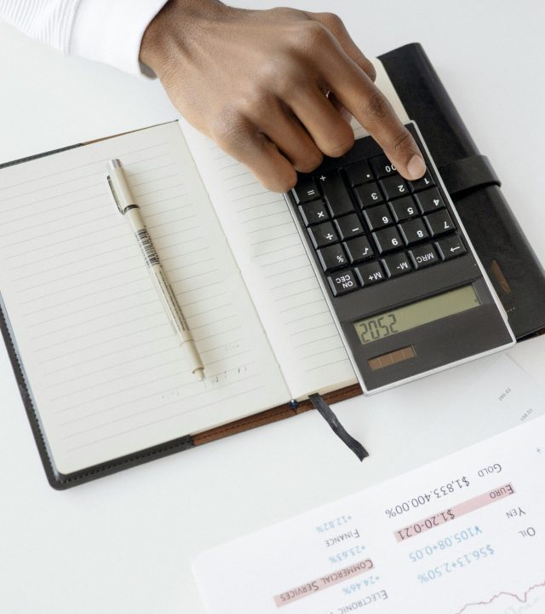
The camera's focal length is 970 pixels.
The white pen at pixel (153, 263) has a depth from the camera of 0.588 m.
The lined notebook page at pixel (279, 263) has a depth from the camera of 0.596 m.
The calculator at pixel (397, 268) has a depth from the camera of 0.588 m.
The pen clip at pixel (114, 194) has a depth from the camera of 0.605 m.
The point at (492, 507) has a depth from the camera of 0.555 m.
